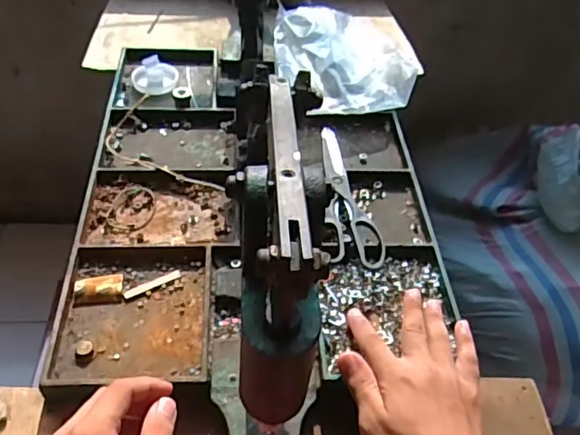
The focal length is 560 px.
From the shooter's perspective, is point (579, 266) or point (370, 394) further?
point (579, 266)

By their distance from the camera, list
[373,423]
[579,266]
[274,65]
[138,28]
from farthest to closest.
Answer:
[579,266] → [138,28] → [274,65] → [373,423]

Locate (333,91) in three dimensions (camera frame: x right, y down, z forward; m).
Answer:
(0.055, -0.162, 0.731)

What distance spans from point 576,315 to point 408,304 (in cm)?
76.3

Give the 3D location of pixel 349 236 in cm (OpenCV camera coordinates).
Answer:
(5.9, 1.9, 56.1)

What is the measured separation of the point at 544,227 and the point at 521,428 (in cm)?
78.1

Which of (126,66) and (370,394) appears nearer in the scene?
(370,394)

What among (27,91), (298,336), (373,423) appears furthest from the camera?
(27,91)

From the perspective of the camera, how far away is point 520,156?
129.2cm

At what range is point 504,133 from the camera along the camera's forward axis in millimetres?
1308

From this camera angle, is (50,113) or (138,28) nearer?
(138,28)

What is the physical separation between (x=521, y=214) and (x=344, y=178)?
689 mm

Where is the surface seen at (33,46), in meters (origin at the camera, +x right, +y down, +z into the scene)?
(-0.533, -0.355, 1.168)

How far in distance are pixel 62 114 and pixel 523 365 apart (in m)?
1.108

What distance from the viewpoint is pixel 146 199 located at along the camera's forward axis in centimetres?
60.2

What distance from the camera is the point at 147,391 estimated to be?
0.390 meters

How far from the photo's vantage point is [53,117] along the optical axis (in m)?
1.255

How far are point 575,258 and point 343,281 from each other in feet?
2.515

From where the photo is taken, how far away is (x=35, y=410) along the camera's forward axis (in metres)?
0.443

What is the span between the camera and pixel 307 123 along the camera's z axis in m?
0.719

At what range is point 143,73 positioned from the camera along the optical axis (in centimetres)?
75.8

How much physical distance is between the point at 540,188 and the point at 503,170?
112mm

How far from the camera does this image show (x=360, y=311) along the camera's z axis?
0.502 metres
